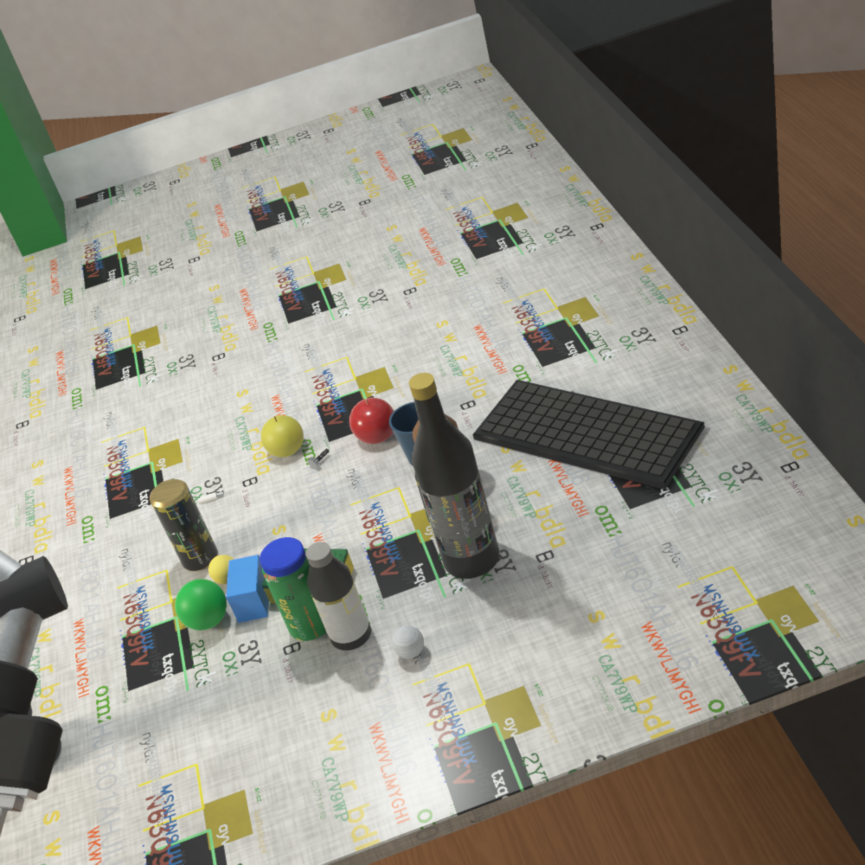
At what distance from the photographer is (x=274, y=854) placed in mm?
1364

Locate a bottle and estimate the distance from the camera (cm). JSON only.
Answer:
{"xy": [451, 487], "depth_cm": 150.4}

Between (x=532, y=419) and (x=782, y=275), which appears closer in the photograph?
(x=782, y=275)

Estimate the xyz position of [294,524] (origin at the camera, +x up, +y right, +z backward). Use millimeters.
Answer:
(-130, -194, -1757)

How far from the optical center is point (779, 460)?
1648mm

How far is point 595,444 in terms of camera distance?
172.3 cm

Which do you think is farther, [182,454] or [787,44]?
[787,44]

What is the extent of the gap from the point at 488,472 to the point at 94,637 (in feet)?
1.90

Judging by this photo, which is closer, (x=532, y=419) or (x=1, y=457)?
(x=532, y=419)

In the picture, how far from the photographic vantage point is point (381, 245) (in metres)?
2.27

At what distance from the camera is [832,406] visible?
61.17 inches

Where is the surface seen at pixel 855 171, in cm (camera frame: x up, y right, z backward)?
(75.4, 122.2, -361.0)

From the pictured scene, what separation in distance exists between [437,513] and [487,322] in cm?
56.2

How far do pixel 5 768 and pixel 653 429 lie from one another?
97.9 cm

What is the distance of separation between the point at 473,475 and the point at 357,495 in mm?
303

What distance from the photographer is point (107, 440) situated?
2000 mm

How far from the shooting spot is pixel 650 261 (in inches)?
80.72

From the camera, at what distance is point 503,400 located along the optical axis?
1835 mm
